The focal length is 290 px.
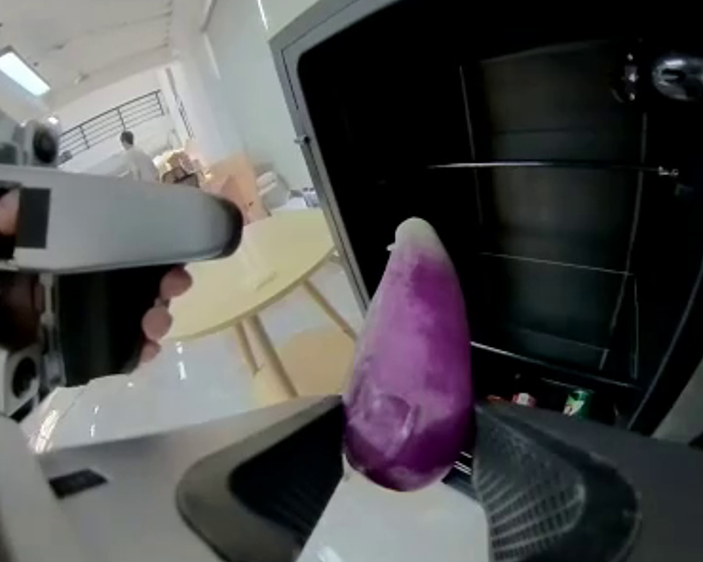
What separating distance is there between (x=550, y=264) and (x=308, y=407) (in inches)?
21.16

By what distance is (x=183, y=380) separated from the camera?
5.673 ft

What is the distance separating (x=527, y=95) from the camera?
33.8cm

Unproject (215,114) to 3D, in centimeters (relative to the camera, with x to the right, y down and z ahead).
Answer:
(-182.1, -207.0, 330.0)

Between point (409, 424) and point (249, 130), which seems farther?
point (249, 130)

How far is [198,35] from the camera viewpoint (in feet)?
8.529

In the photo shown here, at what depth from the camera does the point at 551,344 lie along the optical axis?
21.57 inches

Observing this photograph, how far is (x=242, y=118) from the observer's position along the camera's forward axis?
9.156 feet

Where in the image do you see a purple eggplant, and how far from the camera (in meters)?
(409,354), 0.091 meters

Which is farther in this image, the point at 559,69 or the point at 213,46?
the point at 213,46

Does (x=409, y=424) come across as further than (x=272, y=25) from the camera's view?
No

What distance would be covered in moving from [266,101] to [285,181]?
0.784m

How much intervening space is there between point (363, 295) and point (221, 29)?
10.882 feet

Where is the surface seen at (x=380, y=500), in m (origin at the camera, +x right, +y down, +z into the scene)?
(0.062, 0.673, 0.767)

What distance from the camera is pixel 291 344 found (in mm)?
1130

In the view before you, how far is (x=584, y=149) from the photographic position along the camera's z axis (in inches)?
12.42

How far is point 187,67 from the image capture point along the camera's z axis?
9.709 feet

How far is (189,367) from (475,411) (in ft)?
7.004
